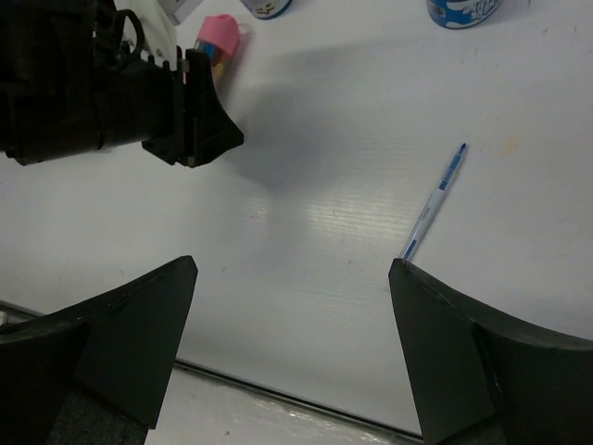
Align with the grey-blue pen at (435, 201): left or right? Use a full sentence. To grasp the grey-blue pen at (435, 201), the jaws have to slide right.
